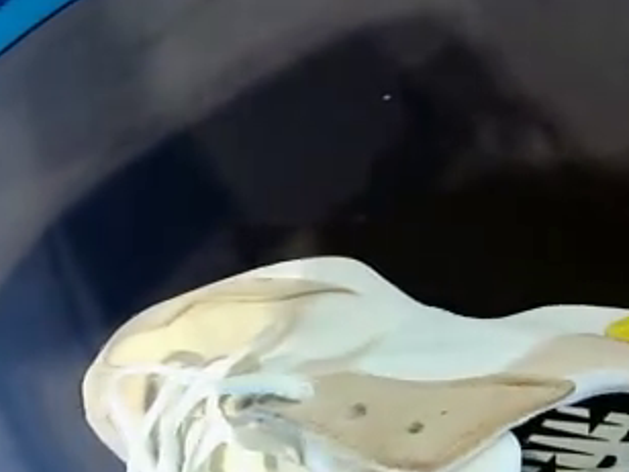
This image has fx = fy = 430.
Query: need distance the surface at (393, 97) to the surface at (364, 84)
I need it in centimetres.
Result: 1.5 cm
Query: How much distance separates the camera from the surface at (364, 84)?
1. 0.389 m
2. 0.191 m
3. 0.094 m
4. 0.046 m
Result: 2. 0.191 m
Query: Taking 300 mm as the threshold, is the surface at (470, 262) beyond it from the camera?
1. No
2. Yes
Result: 1. No
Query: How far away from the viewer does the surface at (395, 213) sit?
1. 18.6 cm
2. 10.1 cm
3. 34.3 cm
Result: 1. 18.6 cm
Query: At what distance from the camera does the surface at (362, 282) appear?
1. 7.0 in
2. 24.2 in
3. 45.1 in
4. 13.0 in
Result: 1. 7.0 in
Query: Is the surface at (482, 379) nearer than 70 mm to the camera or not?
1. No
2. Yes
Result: 1. No
